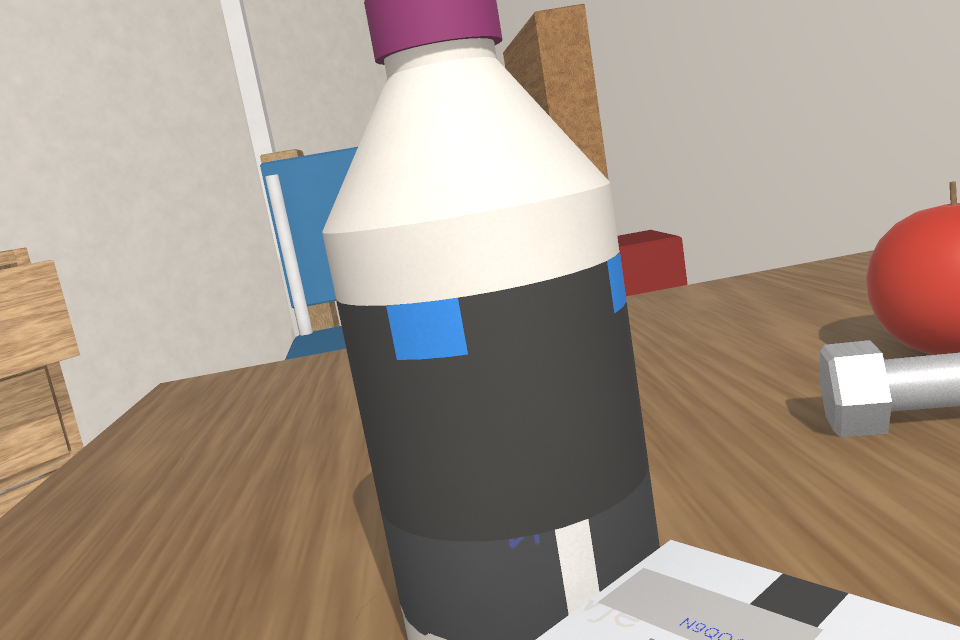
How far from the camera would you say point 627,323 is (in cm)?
18.3

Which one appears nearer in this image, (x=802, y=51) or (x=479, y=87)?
(x=479, y=87)

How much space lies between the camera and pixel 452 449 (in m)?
0.165

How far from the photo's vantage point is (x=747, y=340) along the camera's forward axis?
0.437m

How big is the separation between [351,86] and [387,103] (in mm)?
3414

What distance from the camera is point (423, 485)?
0.171 m

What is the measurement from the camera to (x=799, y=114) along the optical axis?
291.5cm

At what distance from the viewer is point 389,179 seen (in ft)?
0.533

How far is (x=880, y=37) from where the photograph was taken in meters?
2.698

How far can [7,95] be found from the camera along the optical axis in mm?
2298

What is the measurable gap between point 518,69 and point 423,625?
9.997 feet

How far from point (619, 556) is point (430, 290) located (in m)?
0.075

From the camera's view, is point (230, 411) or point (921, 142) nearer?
point (230, 411)

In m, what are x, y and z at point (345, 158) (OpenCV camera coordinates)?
(-0.297, -0.357, 1.718)

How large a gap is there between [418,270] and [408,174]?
2.0 cm

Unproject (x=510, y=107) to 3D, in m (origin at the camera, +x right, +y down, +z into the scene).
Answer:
(0.007, -0.046, 0.168)

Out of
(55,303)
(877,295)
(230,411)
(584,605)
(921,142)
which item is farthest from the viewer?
(921,142)
